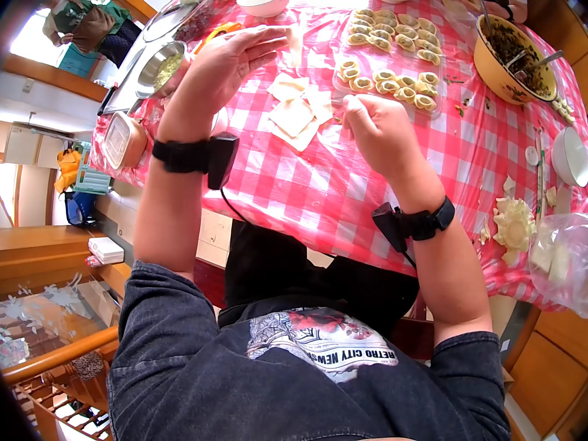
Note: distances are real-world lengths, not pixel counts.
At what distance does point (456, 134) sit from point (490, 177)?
0.099 meters

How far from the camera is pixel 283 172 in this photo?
14.34 inches

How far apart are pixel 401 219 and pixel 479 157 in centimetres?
20.2

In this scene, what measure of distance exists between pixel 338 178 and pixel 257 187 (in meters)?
0.136

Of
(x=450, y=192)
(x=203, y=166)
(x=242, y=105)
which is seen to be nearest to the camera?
(x=203, y=166)

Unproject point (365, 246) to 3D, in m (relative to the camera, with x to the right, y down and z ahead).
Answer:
(0.111, 0.041, 0.336)

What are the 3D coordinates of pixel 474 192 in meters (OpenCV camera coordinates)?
(0.297, -0.047, 0.285)

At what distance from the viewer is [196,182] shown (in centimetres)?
27.3

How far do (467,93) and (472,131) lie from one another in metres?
0.080

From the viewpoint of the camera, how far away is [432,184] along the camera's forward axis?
0.743ft

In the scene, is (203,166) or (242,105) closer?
(203,166)

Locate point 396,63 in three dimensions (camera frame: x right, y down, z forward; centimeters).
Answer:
(18.1, -28.8, 30.6)

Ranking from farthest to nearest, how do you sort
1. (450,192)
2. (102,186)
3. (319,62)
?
(102,186)
(319,62)
(450,192)

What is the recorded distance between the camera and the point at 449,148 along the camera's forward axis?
0.293 metres

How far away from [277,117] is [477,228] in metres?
0.395

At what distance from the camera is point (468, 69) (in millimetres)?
265

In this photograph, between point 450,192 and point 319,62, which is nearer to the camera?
point 450,192

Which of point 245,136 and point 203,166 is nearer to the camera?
point 203,166

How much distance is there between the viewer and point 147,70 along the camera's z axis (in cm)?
38.3

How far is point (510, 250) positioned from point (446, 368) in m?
0.229

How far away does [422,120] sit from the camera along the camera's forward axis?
30.4 centimetres

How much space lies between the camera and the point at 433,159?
0.992ft

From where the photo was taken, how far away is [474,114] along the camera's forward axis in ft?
0.901
